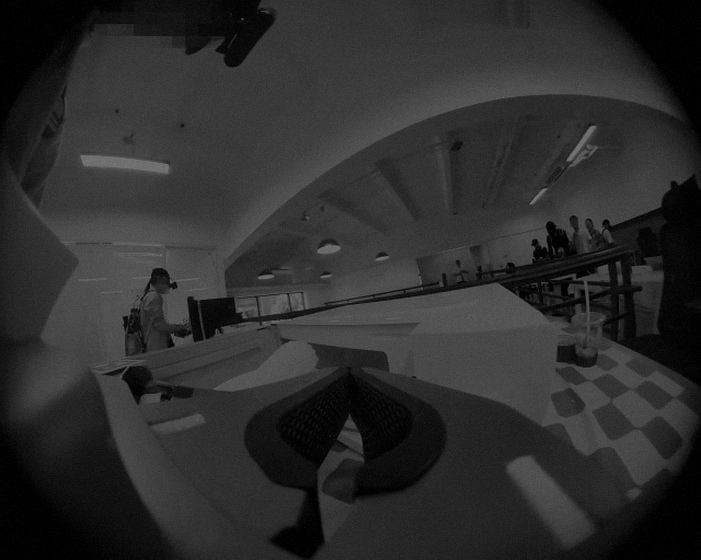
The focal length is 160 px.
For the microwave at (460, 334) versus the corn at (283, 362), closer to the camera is the microwave.
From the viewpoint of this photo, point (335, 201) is 348.7 centimeters away.
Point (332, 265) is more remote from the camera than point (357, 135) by 393.1 centimeters.
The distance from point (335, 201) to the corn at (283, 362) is 385.0 centimeters.
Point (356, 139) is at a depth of 113.9 centimeters.
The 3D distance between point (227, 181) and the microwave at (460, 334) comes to 359.9 centimeters.
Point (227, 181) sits 223.6 centimeters from the camera.
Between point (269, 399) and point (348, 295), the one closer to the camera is point (269, 399).
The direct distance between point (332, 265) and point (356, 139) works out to 402.7 centimeters.
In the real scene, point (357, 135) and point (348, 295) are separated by 409.2 centimeters, point to point.
